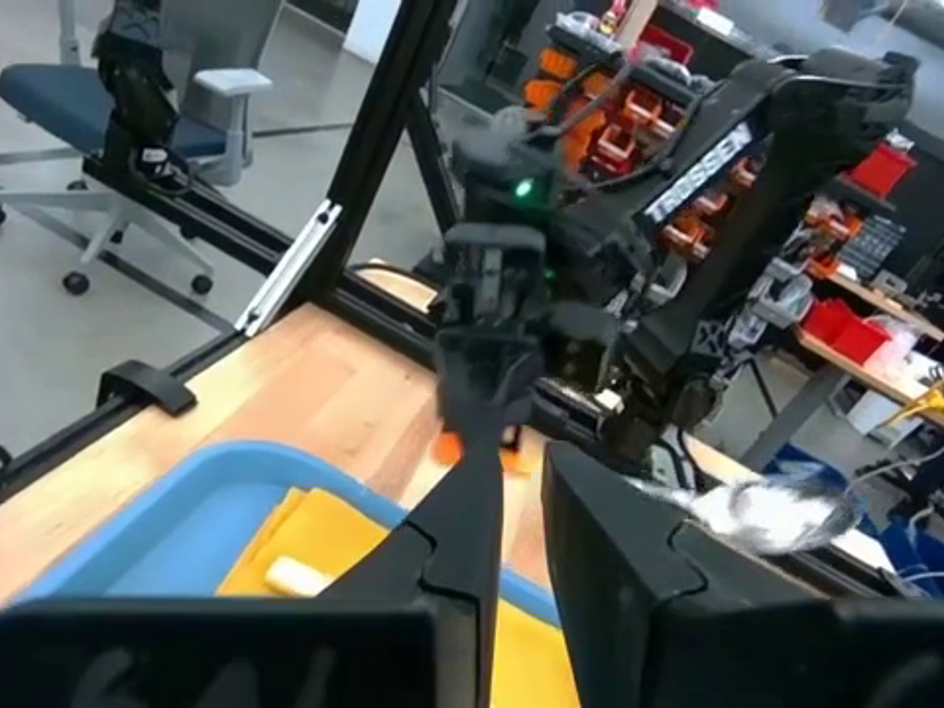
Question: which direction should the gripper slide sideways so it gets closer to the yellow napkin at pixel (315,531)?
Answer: left

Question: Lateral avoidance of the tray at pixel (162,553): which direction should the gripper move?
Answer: right

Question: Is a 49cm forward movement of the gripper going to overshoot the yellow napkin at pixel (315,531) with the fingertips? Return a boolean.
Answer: True

